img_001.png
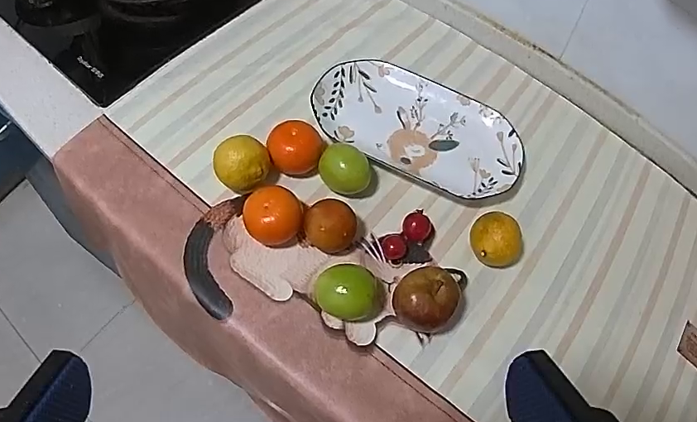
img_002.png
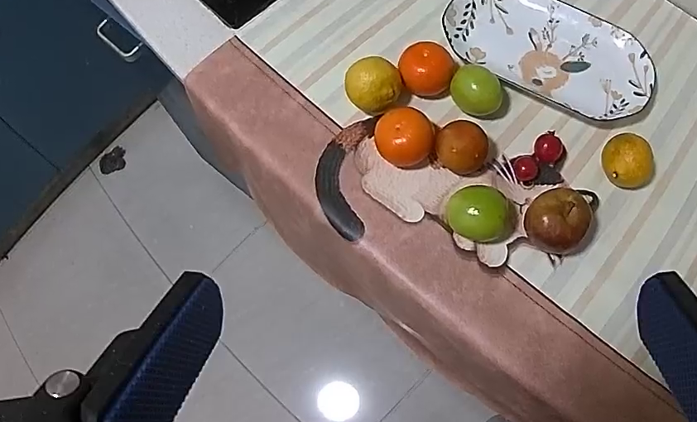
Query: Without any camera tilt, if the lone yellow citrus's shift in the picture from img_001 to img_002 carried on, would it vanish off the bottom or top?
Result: top
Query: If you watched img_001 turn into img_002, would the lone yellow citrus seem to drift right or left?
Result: right
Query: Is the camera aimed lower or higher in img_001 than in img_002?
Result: higher
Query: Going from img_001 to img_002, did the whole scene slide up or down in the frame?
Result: up
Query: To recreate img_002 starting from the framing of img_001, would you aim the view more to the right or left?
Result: left
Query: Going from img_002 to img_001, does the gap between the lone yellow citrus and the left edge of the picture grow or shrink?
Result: shrink
